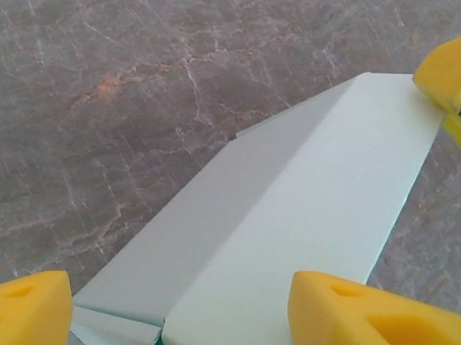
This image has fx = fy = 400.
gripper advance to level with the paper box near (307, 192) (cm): 4
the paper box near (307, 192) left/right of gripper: right
